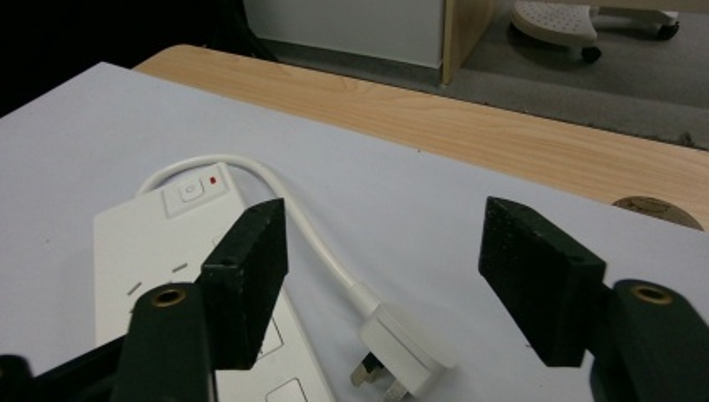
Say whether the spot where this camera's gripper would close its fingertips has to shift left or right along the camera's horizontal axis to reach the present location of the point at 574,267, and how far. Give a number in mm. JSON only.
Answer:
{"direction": "right", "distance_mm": 33}

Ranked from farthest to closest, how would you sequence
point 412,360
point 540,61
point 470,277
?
1. point 540,61
2. point 470,277
3. point 412,360

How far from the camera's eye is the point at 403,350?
13.5 cm

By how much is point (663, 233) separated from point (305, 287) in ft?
0.63

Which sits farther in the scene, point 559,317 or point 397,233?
point 397,233

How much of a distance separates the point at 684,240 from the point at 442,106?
7.73 inches

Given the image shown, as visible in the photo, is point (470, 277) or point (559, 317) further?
point (470, 277)

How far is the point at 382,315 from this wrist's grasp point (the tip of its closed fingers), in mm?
49

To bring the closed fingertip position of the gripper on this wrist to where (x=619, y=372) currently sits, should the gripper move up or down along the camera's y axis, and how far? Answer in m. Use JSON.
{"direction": "down", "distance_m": 0.022}

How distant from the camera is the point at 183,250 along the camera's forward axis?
192 mm

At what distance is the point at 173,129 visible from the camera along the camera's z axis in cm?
31.5

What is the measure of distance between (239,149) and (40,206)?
0.15 meters

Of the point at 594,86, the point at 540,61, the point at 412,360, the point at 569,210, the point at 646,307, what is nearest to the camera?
the point at 646,307

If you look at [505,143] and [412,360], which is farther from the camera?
[505,143]

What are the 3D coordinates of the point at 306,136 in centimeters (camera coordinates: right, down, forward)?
(-3.7, -5.0, 28.5)

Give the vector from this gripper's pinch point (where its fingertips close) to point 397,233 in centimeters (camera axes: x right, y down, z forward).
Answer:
(1.7, 1.3, 10.1)

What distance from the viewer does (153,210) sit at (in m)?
0.22

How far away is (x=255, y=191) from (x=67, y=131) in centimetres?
22.3

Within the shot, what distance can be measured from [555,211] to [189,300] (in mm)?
206

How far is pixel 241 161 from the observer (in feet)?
0.87

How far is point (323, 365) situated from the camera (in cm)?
16.9

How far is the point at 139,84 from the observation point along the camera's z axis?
378 millimetres

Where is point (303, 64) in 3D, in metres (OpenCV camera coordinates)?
(-0.215, -0.579, 1.546)

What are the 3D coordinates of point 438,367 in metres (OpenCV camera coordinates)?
(0.031, 0.060, 0.130)

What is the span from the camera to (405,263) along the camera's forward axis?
0.20 meters

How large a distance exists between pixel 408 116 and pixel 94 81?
0.35 m

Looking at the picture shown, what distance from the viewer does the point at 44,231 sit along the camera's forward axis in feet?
0.83
